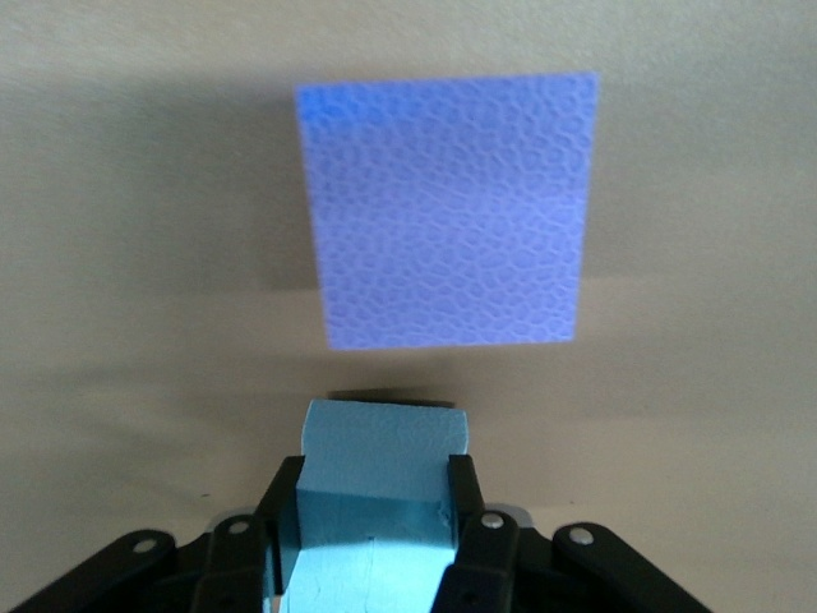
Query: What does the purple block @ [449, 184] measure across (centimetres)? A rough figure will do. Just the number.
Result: 9
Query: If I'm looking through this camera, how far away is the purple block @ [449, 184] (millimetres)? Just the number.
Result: 154
